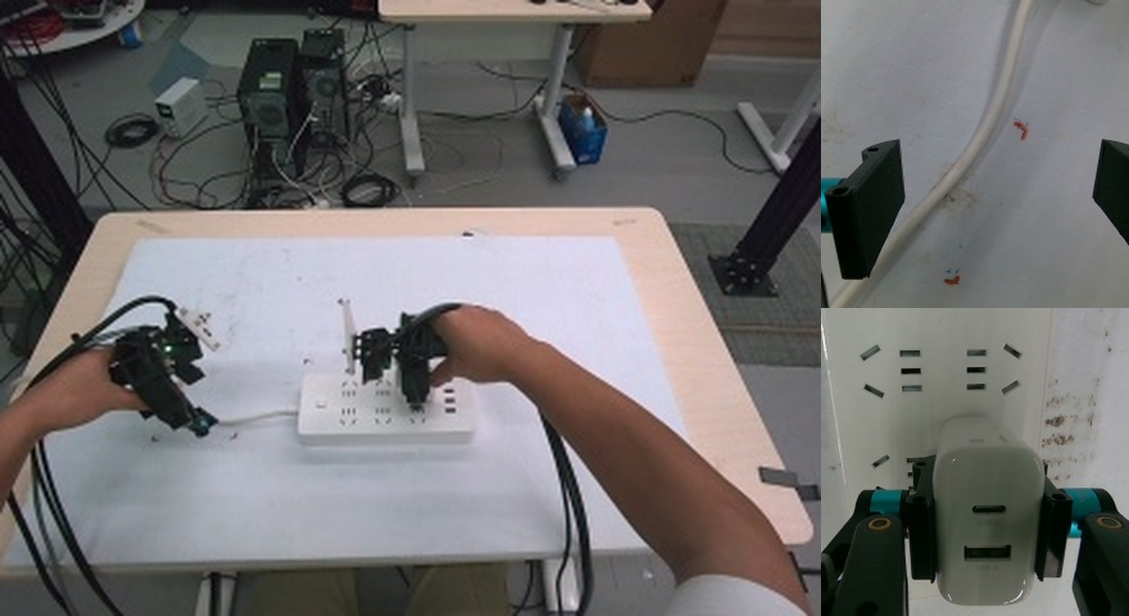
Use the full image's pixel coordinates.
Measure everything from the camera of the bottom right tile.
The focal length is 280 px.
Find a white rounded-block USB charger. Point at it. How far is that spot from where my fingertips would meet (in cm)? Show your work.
Where the fingertips would meet: at (969, 477), depth ≈ 11.2 cm
White rounded-block USB charger: at (987, 533), depth ≈ 7.8 cm
Ahead = object depth − fingertip depth = 7.8 − 11.2 = -3.4 cm
Right of the fingertips ≈ 0.2 cm
Down from the fingertips ≈ 1.4 cm
Distance = √(ahead² + right² + down²) = √((-3.4)² + 0.2² + 1.4²) = 3.7 cm
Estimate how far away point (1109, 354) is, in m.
0.143
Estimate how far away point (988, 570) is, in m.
0.082
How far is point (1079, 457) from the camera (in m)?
0.161
